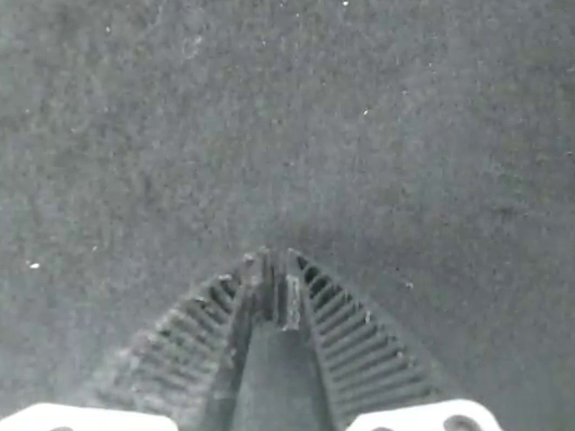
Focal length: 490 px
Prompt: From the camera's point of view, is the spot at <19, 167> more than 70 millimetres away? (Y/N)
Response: Y

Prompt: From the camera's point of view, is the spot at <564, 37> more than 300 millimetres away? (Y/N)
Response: N

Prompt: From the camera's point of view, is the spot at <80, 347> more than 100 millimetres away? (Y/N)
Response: Y

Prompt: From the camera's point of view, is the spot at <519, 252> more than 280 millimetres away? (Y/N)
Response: N

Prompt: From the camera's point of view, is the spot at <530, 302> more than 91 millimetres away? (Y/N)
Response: Y

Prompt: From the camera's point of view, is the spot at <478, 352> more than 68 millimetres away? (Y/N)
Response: Y

